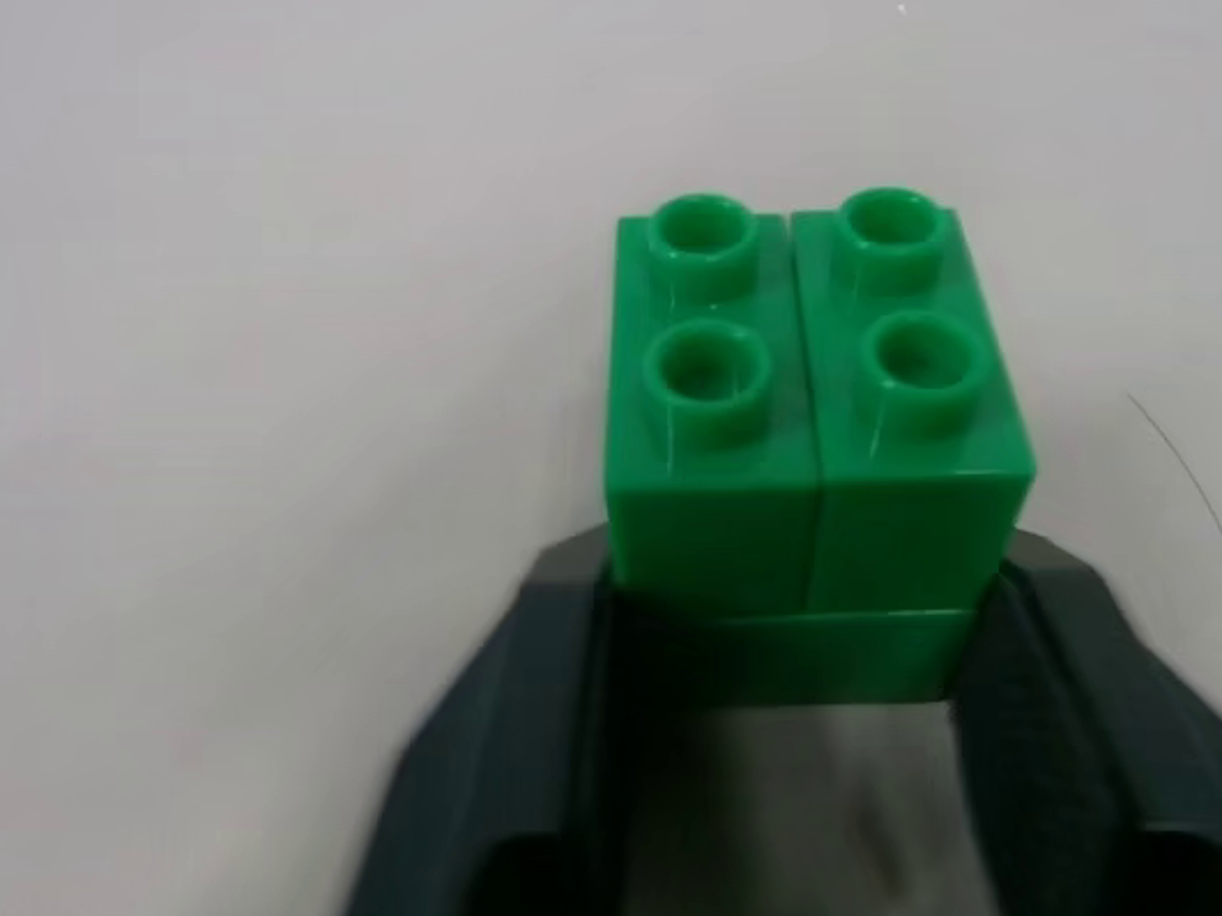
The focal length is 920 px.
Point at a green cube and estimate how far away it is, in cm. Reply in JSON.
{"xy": [921, 436], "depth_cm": 7.1}
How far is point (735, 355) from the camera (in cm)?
7.6
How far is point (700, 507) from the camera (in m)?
0.072
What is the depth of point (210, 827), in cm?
8.8
